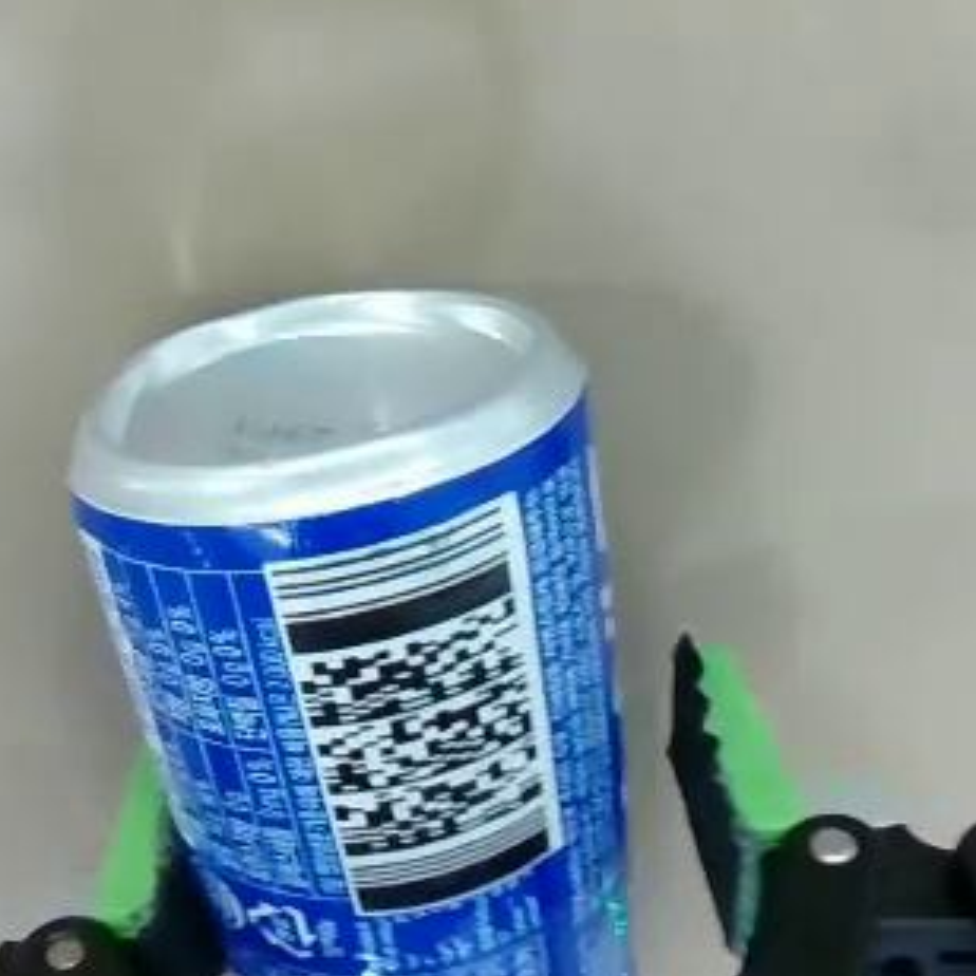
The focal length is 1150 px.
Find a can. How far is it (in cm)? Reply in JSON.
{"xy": [334, 492], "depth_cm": 9.0}
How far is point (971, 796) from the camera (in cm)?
19.1
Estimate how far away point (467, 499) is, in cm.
9.3
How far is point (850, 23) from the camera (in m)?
0.141
